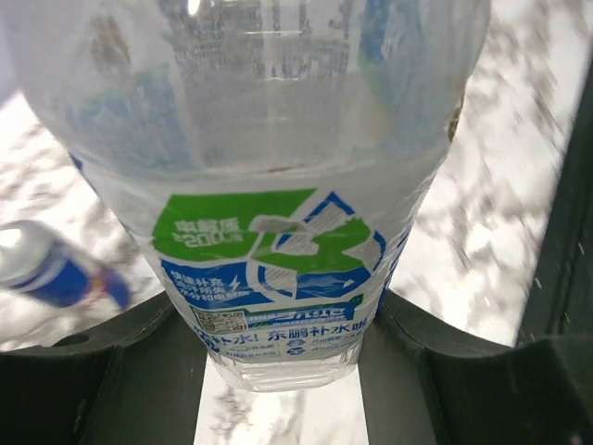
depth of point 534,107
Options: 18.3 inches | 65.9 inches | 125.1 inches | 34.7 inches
18.3 inches
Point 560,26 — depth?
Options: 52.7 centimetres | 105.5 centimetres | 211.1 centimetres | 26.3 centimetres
52.7 centimetres
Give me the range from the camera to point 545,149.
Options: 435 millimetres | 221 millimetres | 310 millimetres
435 millimetres
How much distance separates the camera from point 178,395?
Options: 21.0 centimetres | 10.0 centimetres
10.0 centimetres
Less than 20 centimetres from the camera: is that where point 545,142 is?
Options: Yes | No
No
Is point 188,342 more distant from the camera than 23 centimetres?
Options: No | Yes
No
